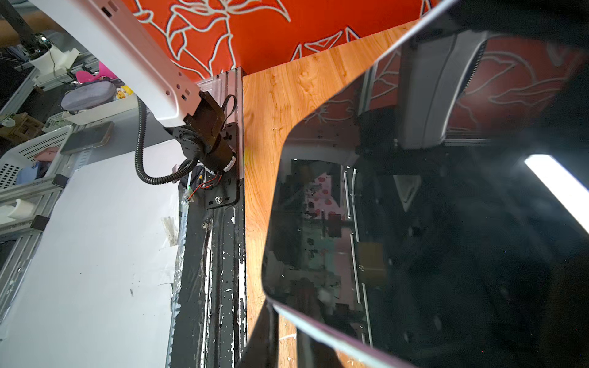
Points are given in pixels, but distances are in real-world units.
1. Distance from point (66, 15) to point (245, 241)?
~32.7 cm
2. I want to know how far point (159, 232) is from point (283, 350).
~30.2 cm
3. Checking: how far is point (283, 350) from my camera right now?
~27.3 cm
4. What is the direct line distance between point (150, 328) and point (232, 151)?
~31.2 cm
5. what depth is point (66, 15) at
~19.6 cm
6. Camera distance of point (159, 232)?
~40.5 cm
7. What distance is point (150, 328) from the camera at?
~32.6 cm
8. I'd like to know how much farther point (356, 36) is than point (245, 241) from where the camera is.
~22.2 cm
